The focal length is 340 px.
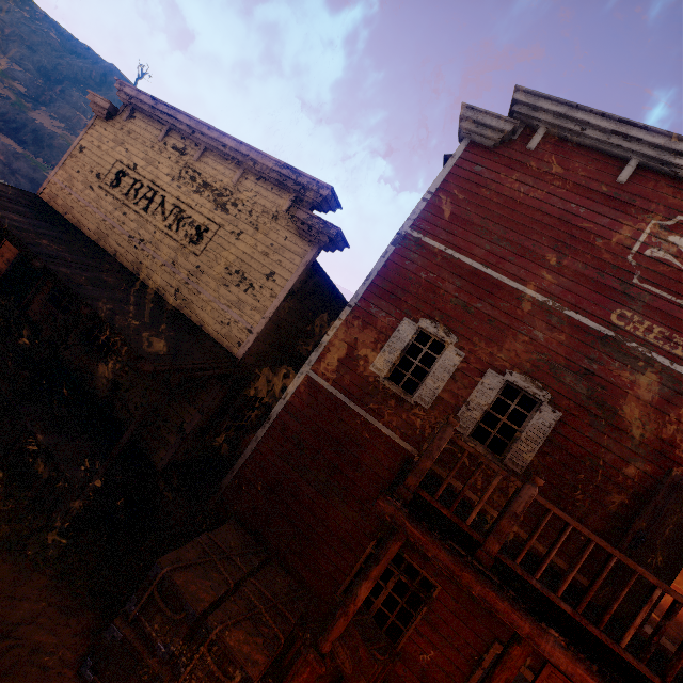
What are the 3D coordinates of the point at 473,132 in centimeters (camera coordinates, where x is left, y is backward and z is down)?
(-304, -788, -482)

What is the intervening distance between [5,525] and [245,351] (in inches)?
203

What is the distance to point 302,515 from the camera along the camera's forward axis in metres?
7.20

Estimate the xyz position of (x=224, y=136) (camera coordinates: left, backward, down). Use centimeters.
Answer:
(323, -945, -569)

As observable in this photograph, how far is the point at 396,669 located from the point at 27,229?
12.5 metres

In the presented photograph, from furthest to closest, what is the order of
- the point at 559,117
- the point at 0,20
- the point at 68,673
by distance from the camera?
the point at 0,20 > the point at 559,117 > the point at 68,673

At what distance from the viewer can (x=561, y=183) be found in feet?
23.8

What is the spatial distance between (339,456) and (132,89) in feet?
42.4

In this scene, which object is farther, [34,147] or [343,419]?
[34,147]

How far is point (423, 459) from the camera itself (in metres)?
3.90

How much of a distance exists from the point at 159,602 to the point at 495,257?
842 centimetres

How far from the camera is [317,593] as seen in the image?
22.4ft

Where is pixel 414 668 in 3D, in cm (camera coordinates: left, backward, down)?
(-132, -614, 589)

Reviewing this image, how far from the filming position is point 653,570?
204 inches

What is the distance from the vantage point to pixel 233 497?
7.68m

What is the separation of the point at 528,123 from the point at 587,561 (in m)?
8.83

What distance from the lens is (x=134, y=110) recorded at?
11.2 m

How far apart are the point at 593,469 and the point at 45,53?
2813 inches

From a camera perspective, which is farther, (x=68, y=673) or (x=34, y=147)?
(x=34, y=147)

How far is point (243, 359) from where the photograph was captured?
8.33 metres

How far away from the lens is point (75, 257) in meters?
8.45

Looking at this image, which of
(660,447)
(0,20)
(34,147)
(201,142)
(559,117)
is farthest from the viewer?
(0,20)

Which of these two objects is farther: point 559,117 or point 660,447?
point 559,117
